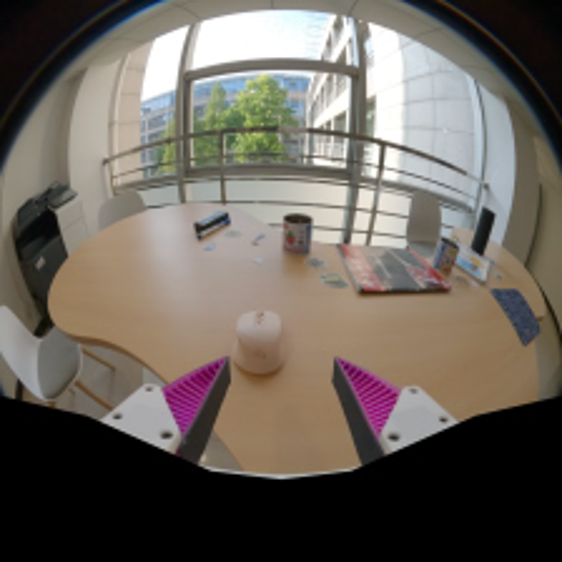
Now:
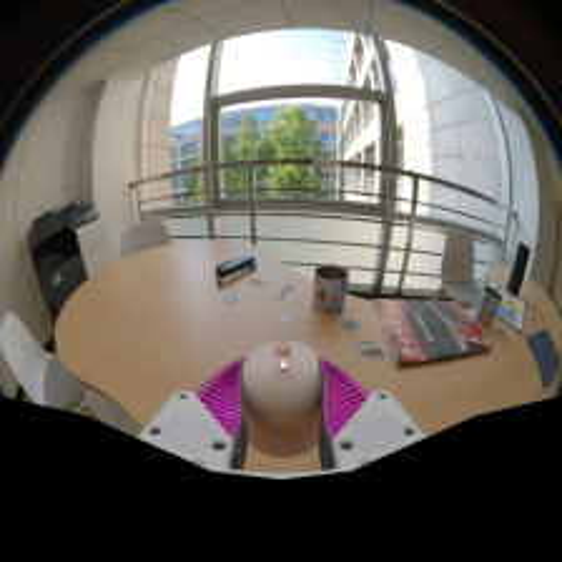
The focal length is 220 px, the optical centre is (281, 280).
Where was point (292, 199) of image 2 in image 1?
[260, 164]
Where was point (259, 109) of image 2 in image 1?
[230, 80]
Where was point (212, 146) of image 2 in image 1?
[184, 118]
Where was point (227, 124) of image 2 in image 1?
[196, 95]
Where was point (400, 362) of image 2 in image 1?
[361, 290]
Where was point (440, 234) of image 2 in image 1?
[406, 198]
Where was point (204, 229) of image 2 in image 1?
[176, 197]
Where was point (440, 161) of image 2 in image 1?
[412, 132]
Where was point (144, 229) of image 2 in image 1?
[119, 201]
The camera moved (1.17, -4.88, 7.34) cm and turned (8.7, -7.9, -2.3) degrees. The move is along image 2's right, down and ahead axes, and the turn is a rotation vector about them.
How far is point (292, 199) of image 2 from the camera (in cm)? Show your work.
Match in image 1: (260, 164)
Lens distortion: too large to triangulate
Depth by eye ≈ 169.1 cm
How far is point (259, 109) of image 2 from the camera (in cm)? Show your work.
Match in image 1: (230, 80)
Lens distortion: too large to triangulate
Depth by eye ≈ 138.4 cm
